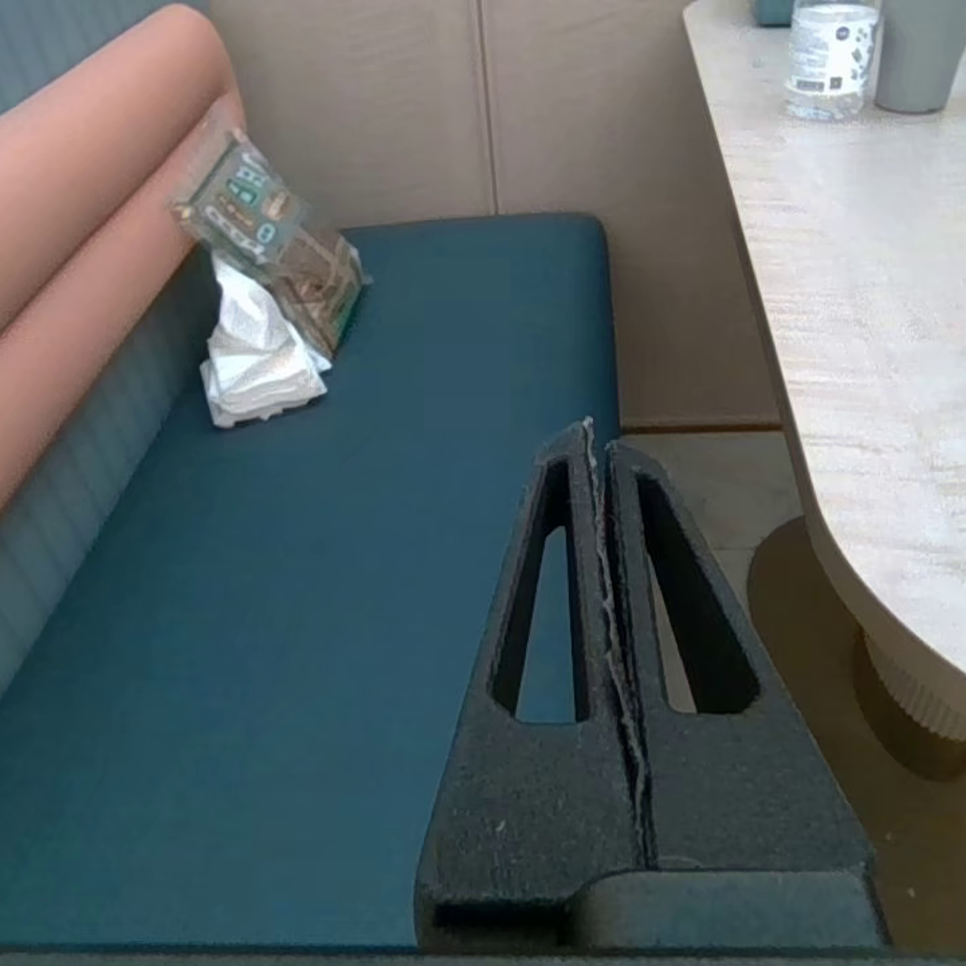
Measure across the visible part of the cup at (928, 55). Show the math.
True size ≈ 6.7 cm
Opposite edges: (879, 52), (960, 58)
Size in pixels = √((960 - 879)² + (58 - 52)²) = 81 px
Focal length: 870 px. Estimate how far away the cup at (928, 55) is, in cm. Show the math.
Distance = focal length × true size / size in pixels = 870 × 6.7 / 81 = 72.0 cm
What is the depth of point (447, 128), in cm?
142.3
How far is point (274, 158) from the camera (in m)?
1.475
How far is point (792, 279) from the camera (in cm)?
54.8
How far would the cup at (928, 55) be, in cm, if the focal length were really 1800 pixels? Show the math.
Distance = focal length × true size / size in pixels = 1800 × 6.7 / 81 = 148.9 cm
